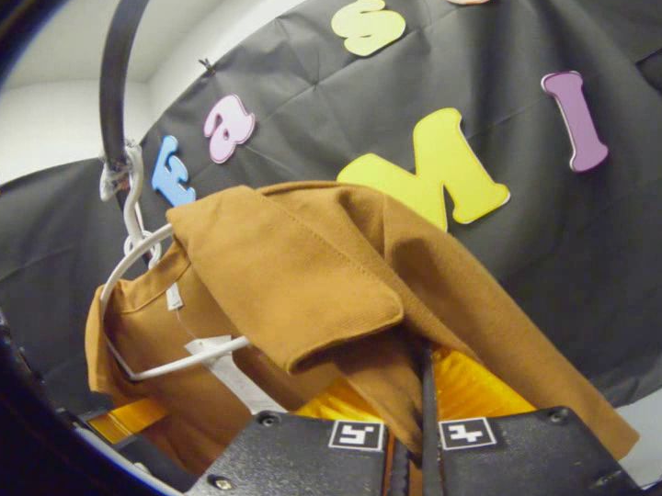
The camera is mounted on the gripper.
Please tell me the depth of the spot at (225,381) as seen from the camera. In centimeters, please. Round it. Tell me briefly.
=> The spot at (225,381) lies at roughly 18 cm from the camera.
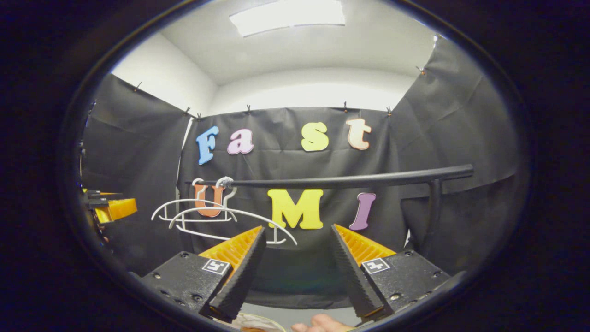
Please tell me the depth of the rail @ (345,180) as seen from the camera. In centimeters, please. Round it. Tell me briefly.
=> The rail @ (345,180) lies at roughly 19 cm from the camera.
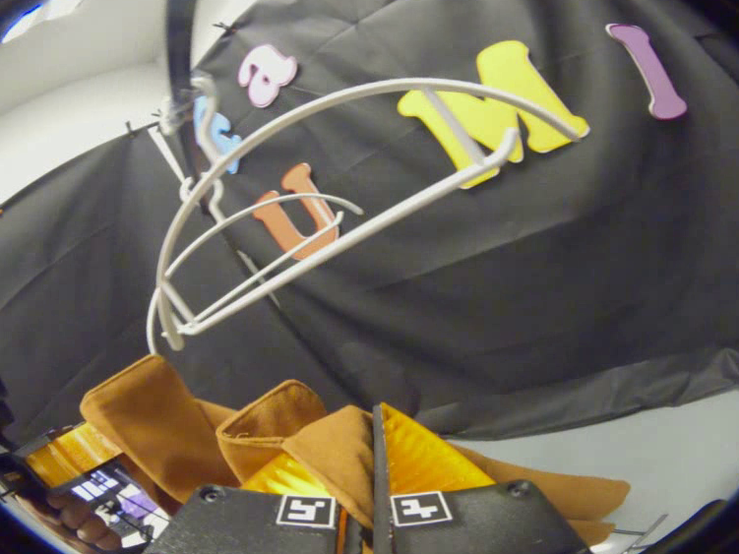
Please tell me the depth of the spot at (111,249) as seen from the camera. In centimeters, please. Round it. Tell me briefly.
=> The spot at (111,249) lies at roughly 82 cm from the camera.
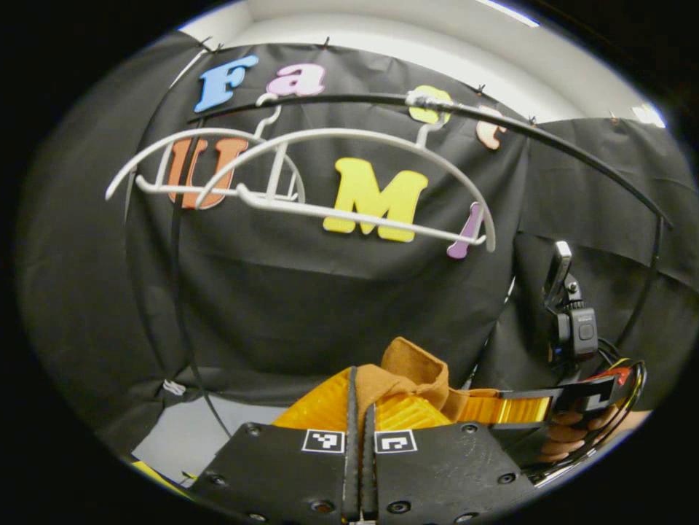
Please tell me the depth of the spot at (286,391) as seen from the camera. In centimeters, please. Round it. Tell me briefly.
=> The spot at (286,391) lies at roughly 92 cm from the camera.
